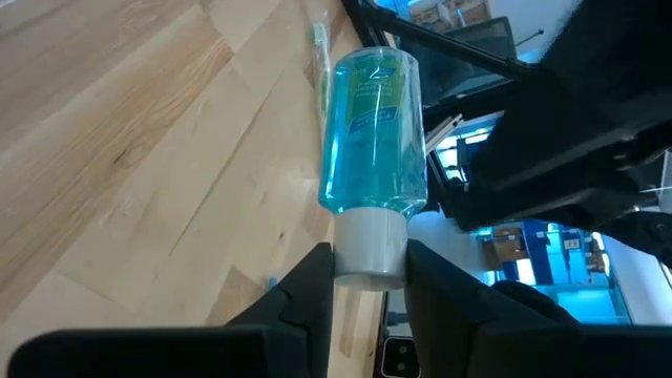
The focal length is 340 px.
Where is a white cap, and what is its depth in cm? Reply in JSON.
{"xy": [370, 227], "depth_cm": 9.7}
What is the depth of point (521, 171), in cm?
10.0
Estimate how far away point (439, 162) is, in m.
0.750
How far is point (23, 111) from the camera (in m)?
0.150
